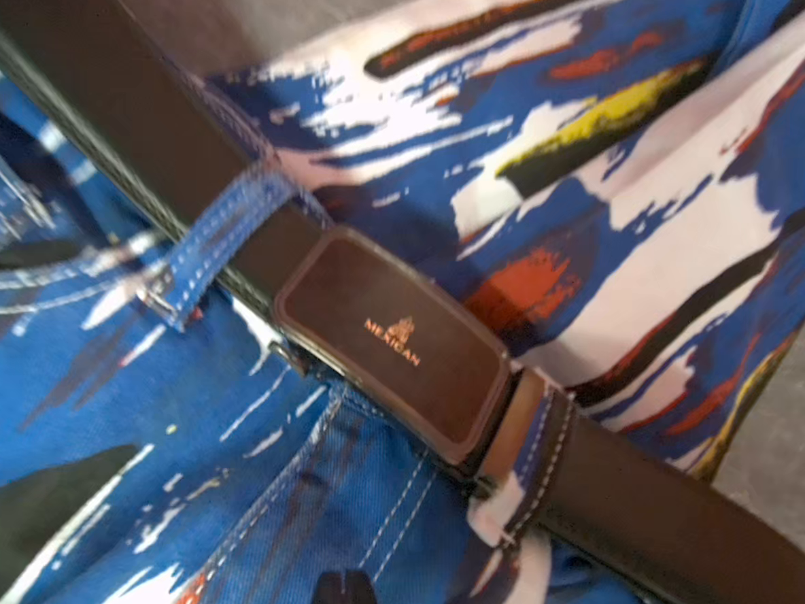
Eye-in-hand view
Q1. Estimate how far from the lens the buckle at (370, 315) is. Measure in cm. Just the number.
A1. 13.5

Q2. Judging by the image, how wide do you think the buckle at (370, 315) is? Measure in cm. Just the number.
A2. 3.9

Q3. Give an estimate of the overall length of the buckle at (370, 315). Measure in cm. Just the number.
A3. 7.1

